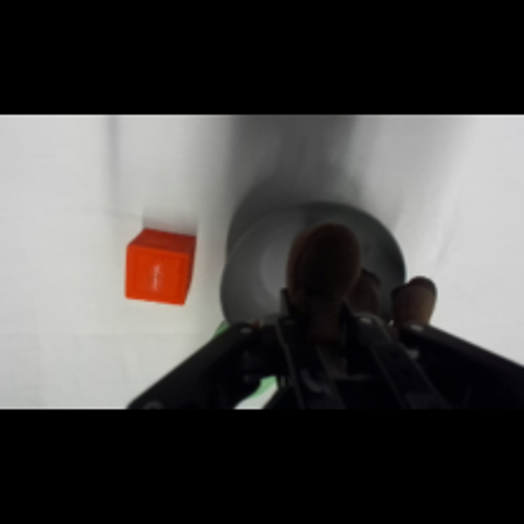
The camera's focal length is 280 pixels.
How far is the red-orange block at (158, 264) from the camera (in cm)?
24.5
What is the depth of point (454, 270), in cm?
33.6
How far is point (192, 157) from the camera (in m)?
0.27
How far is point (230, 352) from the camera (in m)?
0.10
